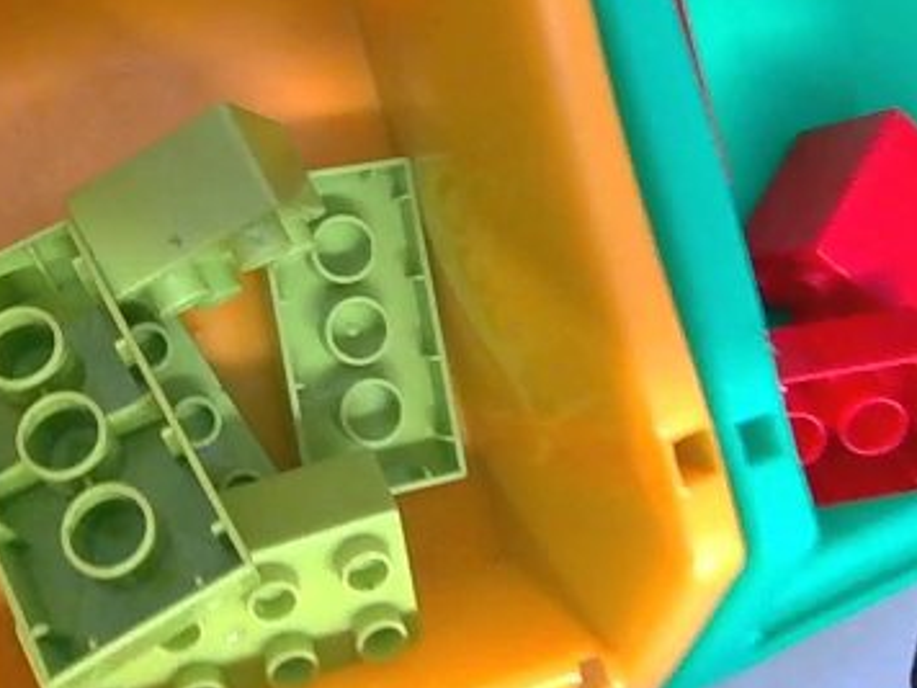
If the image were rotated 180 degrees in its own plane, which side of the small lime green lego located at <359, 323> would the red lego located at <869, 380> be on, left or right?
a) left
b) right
a
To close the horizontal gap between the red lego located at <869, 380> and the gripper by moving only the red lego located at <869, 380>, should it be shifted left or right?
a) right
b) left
b
